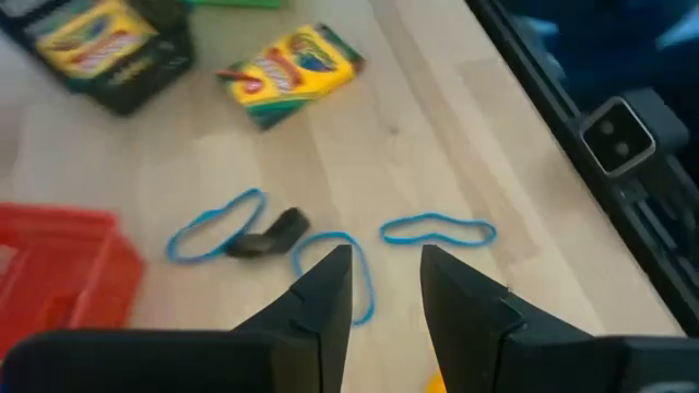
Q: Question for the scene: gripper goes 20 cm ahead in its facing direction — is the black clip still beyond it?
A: Nope.
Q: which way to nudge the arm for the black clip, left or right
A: Left.
